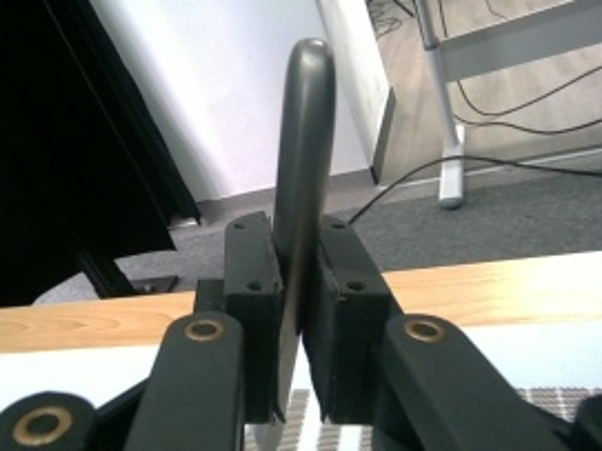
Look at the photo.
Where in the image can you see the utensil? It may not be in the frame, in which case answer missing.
<303, 127>
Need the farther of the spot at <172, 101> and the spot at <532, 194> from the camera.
Probably the spot at <172, 101>.
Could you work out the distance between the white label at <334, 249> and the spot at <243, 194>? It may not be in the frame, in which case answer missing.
missing
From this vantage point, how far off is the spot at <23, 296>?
The depth is 1.47 meters.
